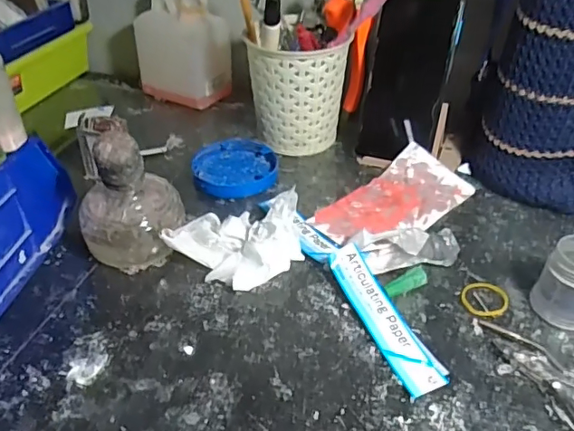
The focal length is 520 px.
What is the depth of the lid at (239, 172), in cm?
50.3
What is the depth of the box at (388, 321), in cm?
35.0
